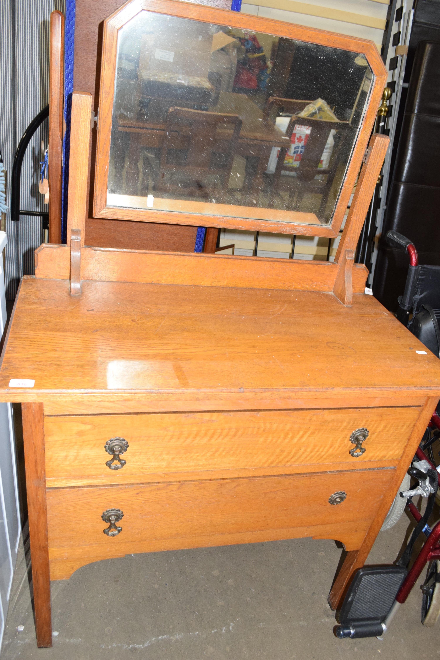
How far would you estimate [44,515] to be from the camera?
45.4 inches

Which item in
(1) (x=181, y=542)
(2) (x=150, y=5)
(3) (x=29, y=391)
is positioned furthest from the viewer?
(1) (x=181, y=542)

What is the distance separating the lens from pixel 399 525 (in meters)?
2.01

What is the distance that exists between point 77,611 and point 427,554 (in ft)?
3.60

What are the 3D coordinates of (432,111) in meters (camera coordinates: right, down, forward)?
(1.25, -1.28, 2.85)

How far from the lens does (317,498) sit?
1.37 m

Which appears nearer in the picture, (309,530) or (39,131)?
(309,530)

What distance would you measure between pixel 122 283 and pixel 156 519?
0.66 m

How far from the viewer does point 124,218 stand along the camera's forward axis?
1.37m

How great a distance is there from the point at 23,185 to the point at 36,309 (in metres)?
1.86

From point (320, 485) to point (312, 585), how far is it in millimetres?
603

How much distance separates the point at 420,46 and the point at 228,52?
2095mm

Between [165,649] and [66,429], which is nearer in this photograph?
[66,429]

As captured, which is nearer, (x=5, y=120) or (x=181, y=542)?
(x=181, y=542)

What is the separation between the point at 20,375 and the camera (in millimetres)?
987

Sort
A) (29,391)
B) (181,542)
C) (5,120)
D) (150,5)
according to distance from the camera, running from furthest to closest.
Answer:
(5,120) → (181,542) → (150,5) → (29,391)

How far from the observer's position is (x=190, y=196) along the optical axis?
1.40 m

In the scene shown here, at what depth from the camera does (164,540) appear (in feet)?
4.37

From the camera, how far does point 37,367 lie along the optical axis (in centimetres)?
102

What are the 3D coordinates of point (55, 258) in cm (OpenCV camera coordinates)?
(-45, -20, 135)

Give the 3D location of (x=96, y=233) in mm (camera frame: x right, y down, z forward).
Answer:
(-460, -361, 1809)

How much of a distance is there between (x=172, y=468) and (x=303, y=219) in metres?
0.84

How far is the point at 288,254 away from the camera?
3.65m
